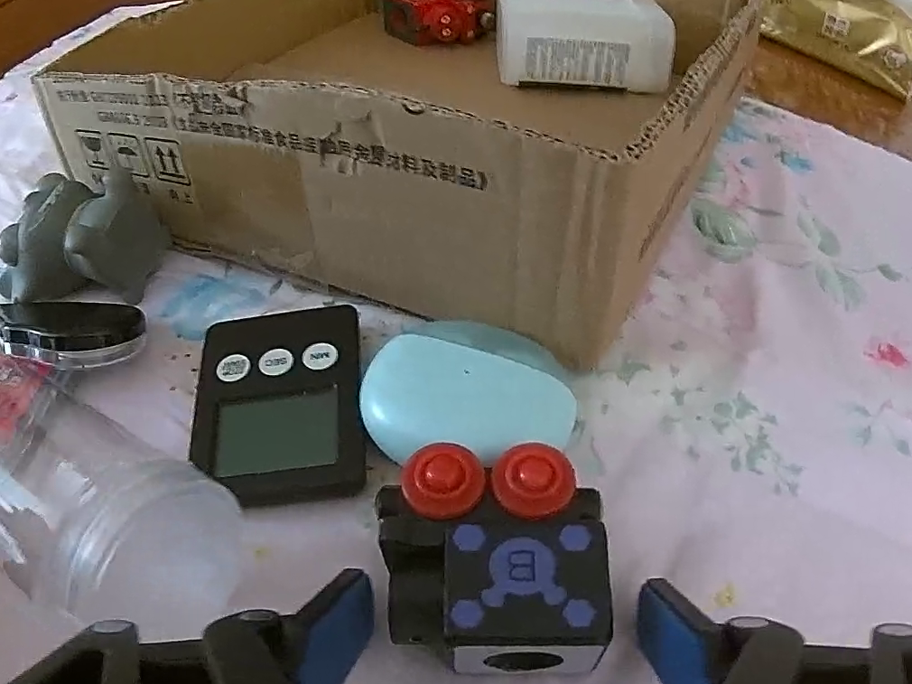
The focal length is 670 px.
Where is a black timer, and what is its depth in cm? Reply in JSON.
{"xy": [277, 409], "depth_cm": 18.5}
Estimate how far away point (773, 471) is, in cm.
18.6
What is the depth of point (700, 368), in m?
0.209
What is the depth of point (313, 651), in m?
0.107
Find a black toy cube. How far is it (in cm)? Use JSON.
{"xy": [503, 581], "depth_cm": 13.7}
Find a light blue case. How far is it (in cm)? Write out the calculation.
Location: (467, 400)
Edge pixels: (360, 391), (572, 394)
Size in the image = √((572 − 360)² + (394 − 391)²) = 212 px
True size ≈ 5.7 cm
Depth = focal length × true size / size in the image = 670 × 5.7 / 212 = 18.0 cm
